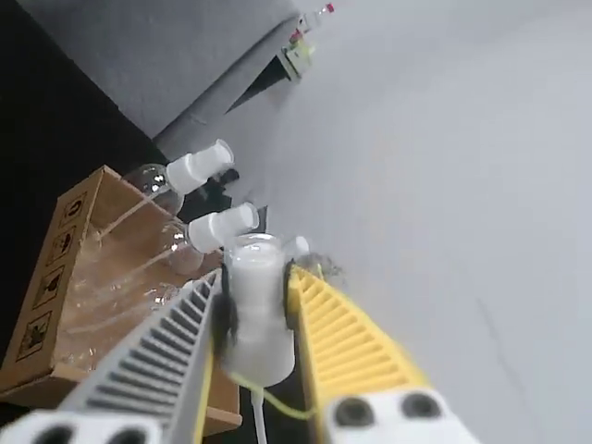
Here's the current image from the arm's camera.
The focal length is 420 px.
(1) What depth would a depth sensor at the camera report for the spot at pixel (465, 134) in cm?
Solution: Depth: 115.1 cm.
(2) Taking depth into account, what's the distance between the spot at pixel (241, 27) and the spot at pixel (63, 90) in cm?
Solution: ~31.5 cm
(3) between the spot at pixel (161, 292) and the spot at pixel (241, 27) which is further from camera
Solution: Looks like the spot at pixel (241, 27).
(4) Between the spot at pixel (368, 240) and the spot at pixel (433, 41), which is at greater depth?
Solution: The spot at pixel (433, 41) is the more distant one.
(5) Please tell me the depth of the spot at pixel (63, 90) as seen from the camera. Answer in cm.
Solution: 39.8 cm, roughly.
